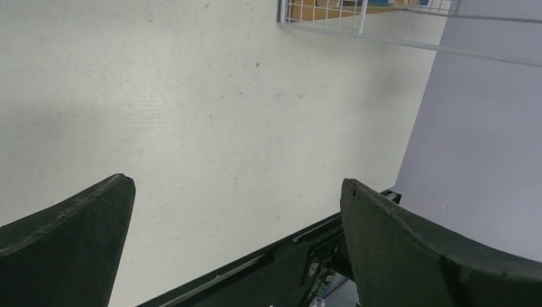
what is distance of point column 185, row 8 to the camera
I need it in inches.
10.8

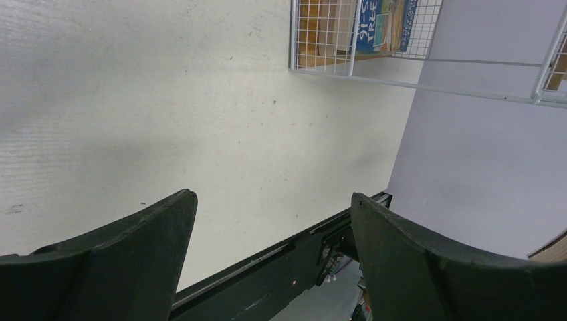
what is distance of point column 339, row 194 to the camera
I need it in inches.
23.6

